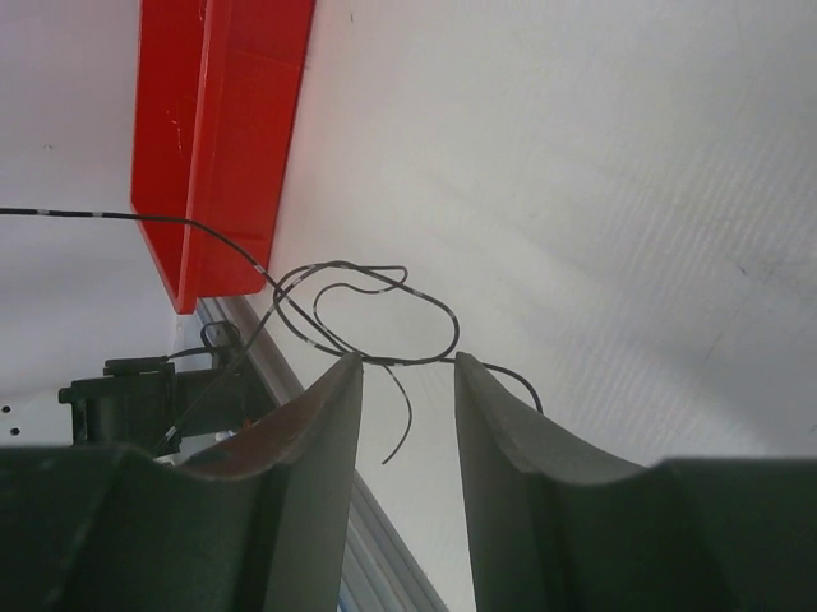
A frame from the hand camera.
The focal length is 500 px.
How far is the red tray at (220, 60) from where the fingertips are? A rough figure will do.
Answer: The gap is 12 inches.
